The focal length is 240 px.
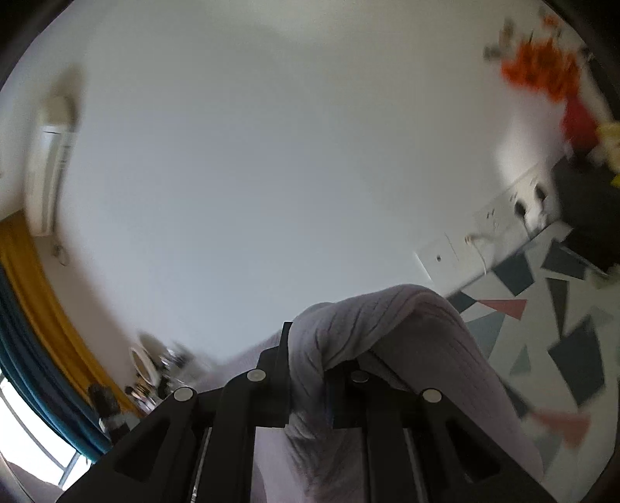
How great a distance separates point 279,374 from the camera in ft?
0.283

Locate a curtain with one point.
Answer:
(35, 308)

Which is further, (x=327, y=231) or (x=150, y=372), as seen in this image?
(x=150, y=372)

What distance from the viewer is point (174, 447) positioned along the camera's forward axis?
44 mm

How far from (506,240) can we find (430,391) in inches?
21.81

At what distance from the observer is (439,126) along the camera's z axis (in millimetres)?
350

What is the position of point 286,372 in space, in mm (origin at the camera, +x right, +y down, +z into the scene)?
(-8, 43, 88)

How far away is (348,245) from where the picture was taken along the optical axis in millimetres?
499

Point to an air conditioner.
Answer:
(51, 170)

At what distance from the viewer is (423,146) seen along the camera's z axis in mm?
379

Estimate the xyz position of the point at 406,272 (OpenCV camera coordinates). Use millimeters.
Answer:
(224, 20, 506)

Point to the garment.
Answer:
[387,325]

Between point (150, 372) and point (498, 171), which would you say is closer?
point (498, 171)

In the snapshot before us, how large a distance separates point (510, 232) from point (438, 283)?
22.6 centimetres

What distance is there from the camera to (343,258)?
1.690 feet

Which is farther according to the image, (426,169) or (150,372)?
(150,372)

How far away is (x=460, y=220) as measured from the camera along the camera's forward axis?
42.8 cm

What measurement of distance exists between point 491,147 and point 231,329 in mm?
808

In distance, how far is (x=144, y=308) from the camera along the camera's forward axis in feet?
2.271

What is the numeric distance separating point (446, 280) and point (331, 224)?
0.306 metres
